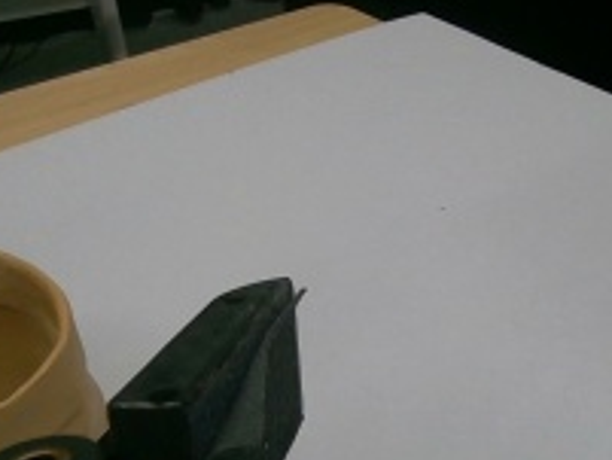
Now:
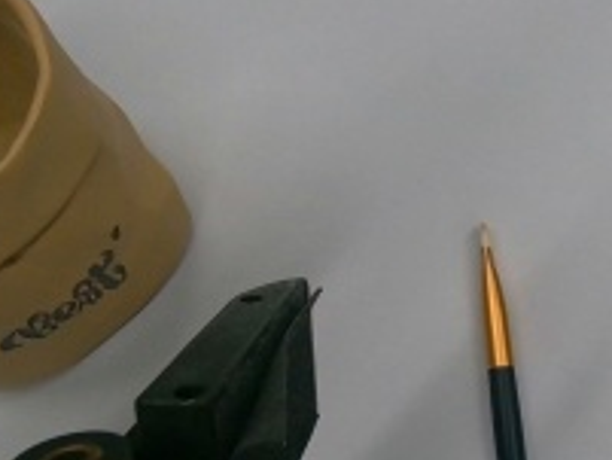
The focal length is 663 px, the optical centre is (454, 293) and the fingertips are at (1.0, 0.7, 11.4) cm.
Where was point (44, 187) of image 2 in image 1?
[27, 430]
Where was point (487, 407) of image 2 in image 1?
out of view
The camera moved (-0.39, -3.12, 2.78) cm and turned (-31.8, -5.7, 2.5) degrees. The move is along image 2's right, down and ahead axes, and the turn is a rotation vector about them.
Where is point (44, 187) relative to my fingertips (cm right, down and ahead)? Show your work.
Same point in image 1: (27, 430)
Lens distortion: small
With the camera's turn undone = (27, 430) rotated by (31.8, 5.7, -2.5) degrees = (101, 70)
Shift in y = 70 - 187 = -117 px
Pixels from centre = 70 - 293 = -223 px
Depth = (focal length * move down - pixels from centre * move ahead) / shift = (663 * (-3.12) - (-223) * 2.78) / (-117) = (-2068.56 - (-619.94)) / (-117) = -1448.62 / (-117) = 12.4 cm
Right of the camera = (x - centre x) * depth / focal length = (44 - 454) * 12.4 / 663 = -7.7 cm
Down from the camera = (y - centre y) * depth / focal length = (187 - 293) * 12.4 / 663 = -2.0 cm
From the fingertips = (right, down, depth) - fingertips = (-7.7, -2.0, 12.4) - (1.0, 0.7, 11.4) = (-8.7, -2.7, 1.0) cm
Would closing now pinch that exact spot? no
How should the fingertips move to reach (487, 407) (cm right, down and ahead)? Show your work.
Same point in image 1: out of view, so can't triangulate
Estimated depth: about 18.6 cm
Right of the camera = (x - centre x) * depth / focal length = (487 - 454) * 18.6 / 663 = 0.9 cm
Down from the camera = (y - centre y) * depth / focal length = (407 - 293) * 18.6 / 663 = 3.2 cm
From the fingertips = (right, down, depth) - fingertips = (0.9, 3.2, 18.6) - (1.0, 0.7, 11.4) = (-0.1, 2.5, 7.2) cm
Would closing now pinch that exact spot? no
